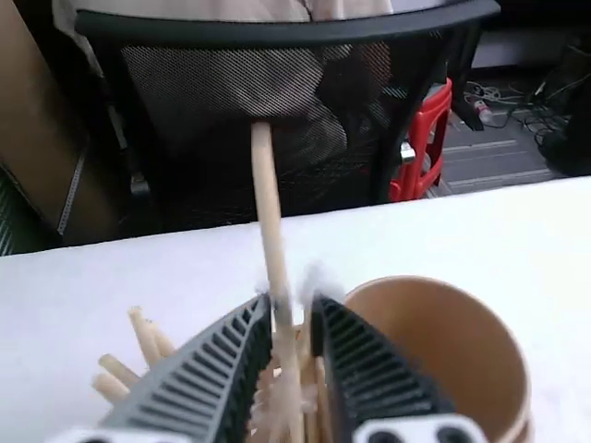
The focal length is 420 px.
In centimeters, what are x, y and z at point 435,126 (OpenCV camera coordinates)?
(51.8, -35.6, 155.3)

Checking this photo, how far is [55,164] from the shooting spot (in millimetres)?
1190

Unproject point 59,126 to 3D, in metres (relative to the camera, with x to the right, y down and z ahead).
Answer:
(-0.709, -0.288, 1.256)

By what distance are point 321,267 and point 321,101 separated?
268 mm

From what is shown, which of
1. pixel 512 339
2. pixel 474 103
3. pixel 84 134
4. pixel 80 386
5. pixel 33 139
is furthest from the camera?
pixel 474 103

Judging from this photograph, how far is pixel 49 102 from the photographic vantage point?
1.212 m

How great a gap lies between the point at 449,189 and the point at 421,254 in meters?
1.358

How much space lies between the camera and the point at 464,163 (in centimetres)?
181.6

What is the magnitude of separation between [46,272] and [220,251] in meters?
0.170

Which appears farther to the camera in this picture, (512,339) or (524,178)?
(524,178)

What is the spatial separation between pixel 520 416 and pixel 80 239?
1337mm

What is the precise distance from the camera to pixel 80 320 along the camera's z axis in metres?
0.377

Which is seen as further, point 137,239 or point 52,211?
point 52,211

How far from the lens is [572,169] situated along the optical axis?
69.97 inches

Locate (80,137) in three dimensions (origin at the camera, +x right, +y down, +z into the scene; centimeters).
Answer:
(-72.2, -28.5, 140.5)

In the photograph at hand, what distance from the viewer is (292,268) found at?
42.1 cm

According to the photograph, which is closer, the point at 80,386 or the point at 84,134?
the point at 80,386

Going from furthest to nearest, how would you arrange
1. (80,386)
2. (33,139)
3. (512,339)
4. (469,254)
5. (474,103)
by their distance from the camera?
(474,103) → (33,139) → (469,254) → (80,386) → (512,339)

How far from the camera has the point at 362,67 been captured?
546 millimetres

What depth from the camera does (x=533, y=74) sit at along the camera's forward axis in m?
2.332

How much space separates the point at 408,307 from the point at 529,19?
244.2 cm

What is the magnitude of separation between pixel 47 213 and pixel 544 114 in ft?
7.269

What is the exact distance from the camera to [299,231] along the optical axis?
45.8 centimetres
